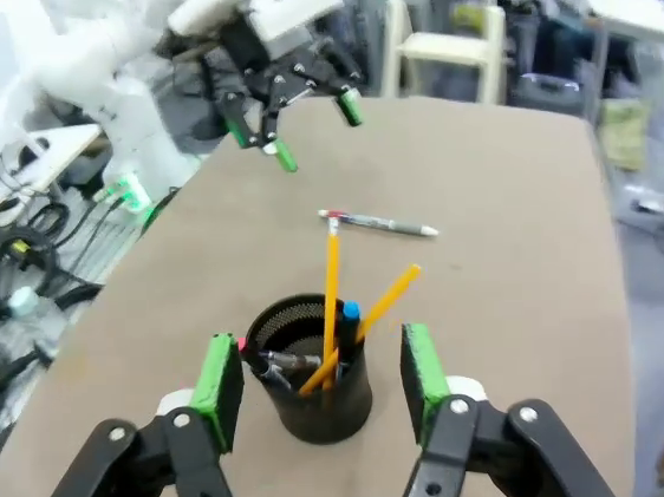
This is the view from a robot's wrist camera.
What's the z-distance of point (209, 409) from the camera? 10.6 cm
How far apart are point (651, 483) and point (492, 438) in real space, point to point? 130.4 cm
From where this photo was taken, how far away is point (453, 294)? 40.5 cm
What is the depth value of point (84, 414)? 36.1 cm
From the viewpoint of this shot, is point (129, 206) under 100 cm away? Yes
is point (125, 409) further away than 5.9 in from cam Yes
